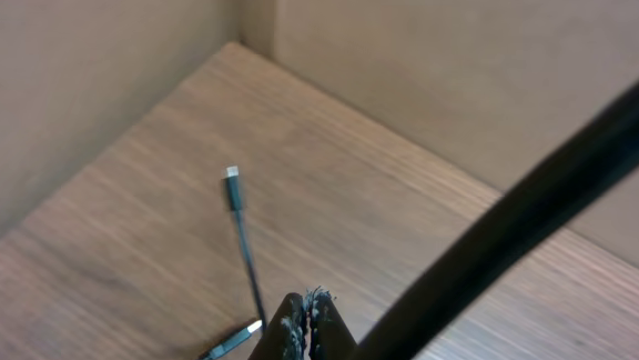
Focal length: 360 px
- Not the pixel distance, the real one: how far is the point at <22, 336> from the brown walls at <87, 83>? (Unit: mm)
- 193 mm.
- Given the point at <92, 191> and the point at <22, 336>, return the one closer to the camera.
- The point at <22, 336>.
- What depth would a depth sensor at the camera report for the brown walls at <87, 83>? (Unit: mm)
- 290 mm.
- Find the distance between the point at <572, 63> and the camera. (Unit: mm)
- 244 mm.
